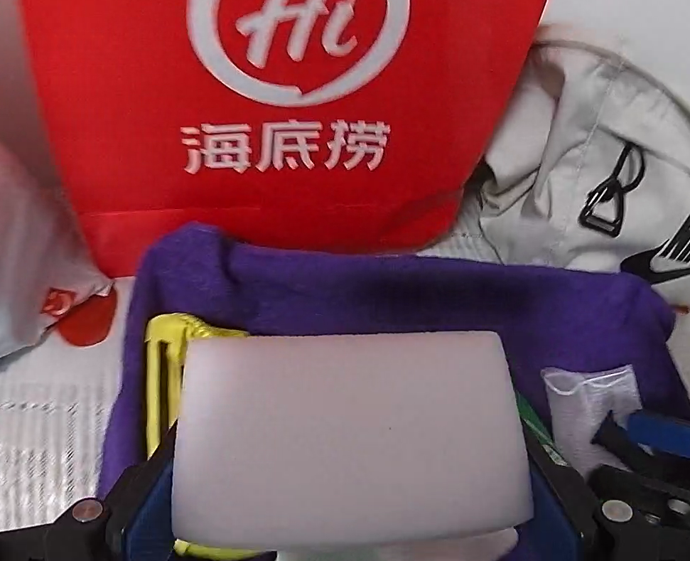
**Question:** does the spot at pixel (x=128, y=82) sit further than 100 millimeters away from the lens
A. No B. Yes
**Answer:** B

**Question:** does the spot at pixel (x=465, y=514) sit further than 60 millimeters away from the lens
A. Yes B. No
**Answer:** A

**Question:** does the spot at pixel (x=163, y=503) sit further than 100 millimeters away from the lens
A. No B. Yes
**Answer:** A

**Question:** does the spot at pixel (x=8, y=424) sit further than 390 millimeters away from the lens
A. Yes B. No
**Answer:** B

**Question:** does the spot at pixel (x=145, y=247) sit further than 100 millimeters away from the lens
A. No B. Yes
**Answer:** B

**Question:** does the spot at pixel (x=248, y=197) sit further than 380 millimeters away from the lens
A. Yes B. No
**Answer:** B

